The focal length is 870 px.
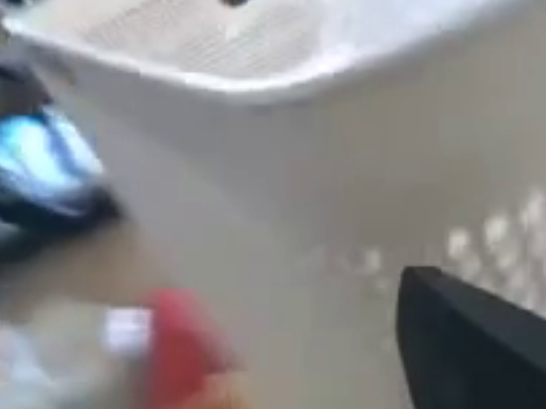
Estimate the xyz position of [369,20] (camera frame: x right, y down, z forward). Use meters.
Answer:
(0.048, -0.094, 0.457)

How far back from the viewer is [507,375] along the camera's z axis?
0.09 metres

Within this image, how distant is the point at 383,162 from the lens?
13.2cm

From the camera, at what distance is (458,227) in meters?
0.14

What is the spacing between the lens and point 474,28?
4.83 inches

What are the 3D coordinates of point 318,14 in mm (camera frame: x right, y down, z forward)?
(22, -97, 451)

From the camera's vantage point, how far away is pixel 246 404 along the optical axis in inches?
15.01

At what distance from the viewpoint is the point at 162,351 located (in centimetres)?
45.2

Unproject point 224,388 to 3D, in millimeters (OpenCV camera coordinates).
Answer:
(-23, 83, 401)

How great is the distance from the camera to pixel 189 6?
0.43 m

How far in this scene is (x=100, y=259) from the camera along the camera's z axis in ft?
2.38

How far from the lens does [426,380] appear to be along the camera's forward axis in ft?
0.34
